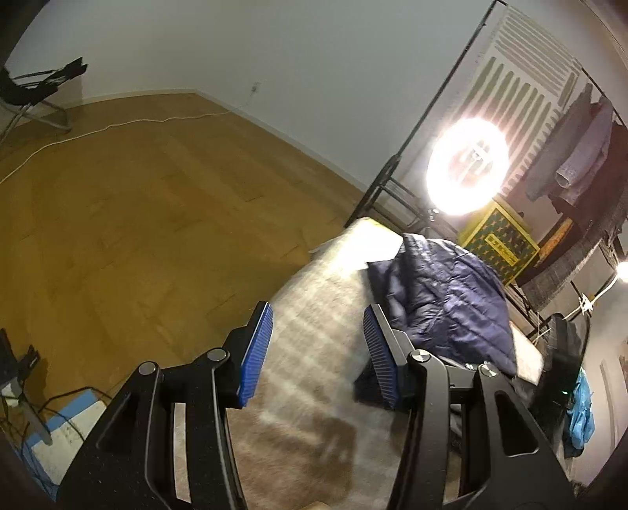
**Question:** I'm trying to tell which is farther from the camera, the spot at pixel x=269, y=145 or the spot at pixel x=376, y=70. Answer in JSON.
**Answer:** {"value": "spot at pixel x=269, y=145"}

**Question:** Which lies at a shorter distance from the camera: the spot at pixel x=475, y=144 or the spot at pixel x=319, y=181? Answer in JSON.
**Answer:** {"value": "spot at pixel x=475, y=144"}

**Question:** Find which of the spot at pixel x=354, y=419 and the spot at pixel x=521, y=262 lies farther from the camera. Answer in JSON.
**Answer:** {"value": "spot at pixel x=521, y=262"}

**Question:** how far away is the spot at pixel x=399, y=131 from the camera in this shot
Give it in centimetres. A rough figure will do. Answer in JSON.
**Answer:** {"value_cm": 124}

